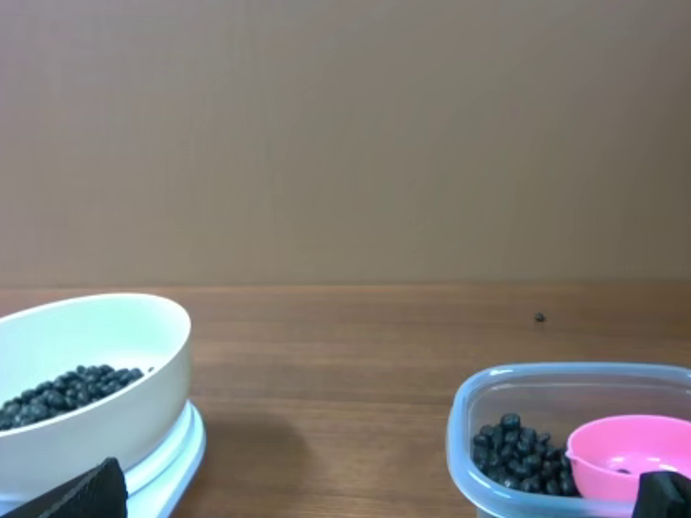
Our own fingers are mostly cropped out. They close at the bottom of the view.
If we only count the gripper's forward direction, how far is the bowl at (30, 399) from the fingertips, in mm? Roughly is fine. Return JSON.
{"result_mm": 228}
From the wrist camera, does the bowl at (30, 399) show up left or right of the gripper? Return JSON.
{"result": "left"}
